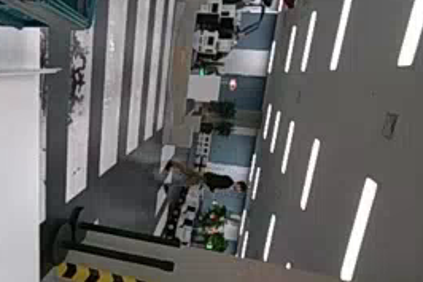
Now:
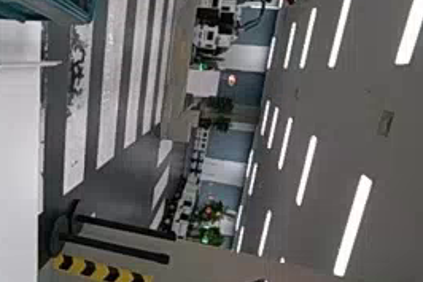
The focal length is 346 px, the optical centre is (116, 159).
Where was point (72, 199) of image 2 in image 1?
[75, 207]
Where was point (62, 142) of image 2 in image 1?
[64, 149]
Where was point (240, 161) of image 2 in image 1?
[243, 166]
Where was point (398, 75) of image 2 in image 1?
[401, 77]
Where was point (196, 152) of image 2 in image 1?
[198, 157]
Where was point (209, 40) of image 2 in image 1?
[209, 45]
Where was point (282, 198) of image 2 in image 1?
[286, 202]
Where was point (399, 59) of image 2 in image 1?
[402, 61]
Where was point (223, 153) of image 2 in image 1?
[225, 158]
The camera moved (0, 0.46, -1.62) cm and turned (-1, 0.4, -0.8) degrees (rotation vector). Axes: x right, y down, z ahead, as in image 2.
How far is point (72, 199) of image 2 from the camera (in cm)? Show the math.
Same point in image 1: (75, 207)
Lens distortion: small
Corrected for the turn = (75, 207) rotated by (1, -0.4, 0.8) degrees = (72, 200)
Disparity in y = 200 - 199 = 1 px, too small to triangulate
Depth by eye ~ 290.5 cm
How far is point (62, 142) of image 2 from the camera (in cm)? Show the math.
Same point in image 1: (64, 149)
Lens distortion: small
Corrected for the turn = (64, 149) rotated by (1, -0.4, 0.8) degrees = (62, 142)
Disparity in x = 62 - 62 = 0 px, too small to triangulate
Depth by eye ~ 253.9 cm
